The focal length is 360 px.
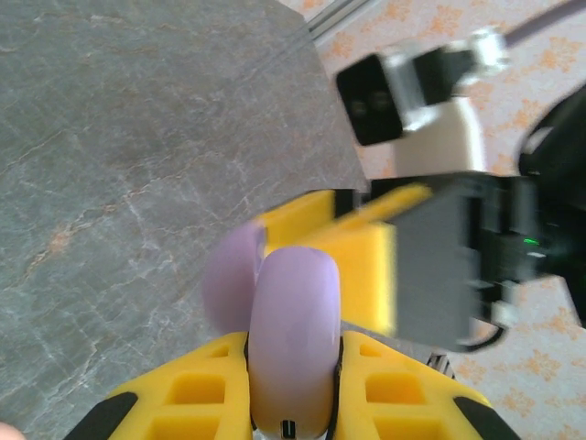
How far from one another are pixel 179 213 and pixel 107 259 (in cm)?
8.0

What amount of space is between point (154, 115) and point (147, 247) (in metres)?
0.130

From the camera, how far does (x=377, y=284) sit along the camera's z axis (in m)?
0.110

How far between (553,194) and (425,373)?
0.167 meters

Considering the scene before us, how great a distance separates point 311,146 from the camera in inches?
22.11

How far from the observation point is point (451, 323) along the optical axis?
0.123 meters

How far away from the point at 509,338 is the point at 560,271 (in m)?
0.568

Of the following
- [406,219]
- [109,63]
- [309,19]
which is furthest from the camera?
[309,19]

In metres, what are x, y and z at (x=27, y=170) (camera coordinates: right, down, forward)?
(-0.174, -0.033, 0.238)

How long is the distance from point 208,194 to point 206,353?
0.956 ft

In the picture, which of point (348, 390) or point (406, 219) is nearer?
point (348, 390)

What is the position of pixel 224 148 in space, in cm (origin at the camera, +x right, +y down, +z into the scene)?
(-7.1, -8.0, 40.0)

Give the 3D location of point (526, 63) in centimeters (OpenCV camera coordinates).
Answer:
(38.8, -25.7, 58.3)

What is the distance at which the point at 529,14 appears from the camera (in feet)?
1.866

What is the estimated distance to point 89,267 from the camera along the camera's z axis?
0.817ft

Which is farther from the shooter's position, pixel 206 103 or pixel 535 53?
pixel 535 53

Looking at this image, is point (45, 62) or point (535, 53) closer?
point (45, 62)

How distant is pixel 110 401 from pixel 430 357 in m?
0.722

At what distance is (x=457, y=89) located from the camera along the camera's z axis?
0.509 feet

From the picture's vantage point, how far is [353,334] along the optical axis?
87 millimetres

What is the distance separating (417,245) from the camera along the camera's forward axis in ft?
0.381

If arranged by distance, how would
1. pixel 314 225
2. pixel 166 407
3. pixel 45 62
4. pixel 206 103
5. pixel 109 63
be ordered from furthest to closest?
1. pixel 206 103
2. pixel 109 63
3. pixel 45 62
4. pixel 314 225
5. pixel 166 407

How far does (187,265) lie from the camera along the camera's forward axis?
0.313 metres
